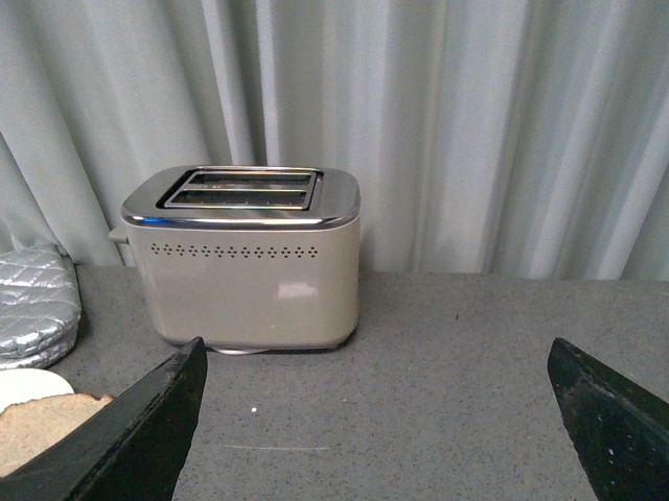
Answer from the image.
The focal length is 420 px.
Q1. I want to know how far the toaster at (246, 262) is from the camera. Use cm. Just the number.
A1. 42.2

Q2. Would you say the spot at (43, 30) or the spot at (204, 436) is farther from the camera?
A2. spot at (43, 30)

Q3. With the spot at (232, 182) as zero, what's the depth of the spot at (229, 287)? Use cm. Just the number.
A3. -6.9

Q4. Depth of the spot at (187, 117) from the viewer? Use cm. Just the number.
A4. 55.5

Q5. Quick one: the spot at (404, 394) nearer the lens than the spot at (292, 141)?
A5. Yes

